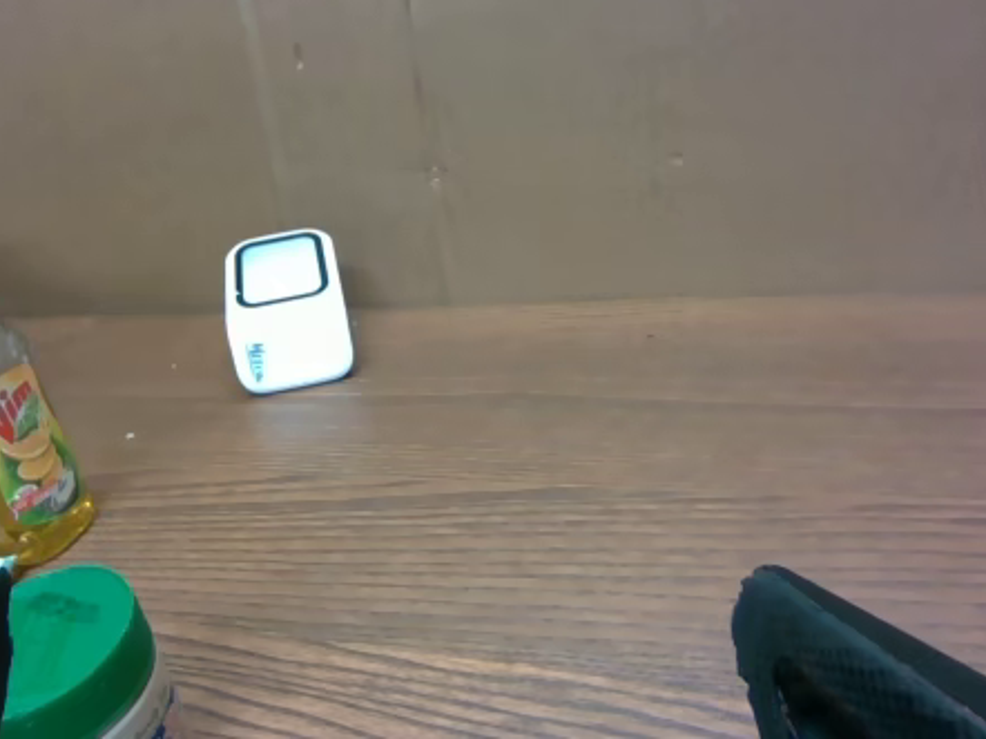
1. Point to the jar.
x=83, y=650
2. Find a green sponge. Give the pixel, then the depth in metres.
I'd need a view that shows the green sponge, and this one doesn't.
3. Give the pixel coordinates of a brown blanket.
I'd need a view that shows the brown blanket, and this one doesn't.
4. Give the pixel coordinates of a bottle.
x=7, y=427
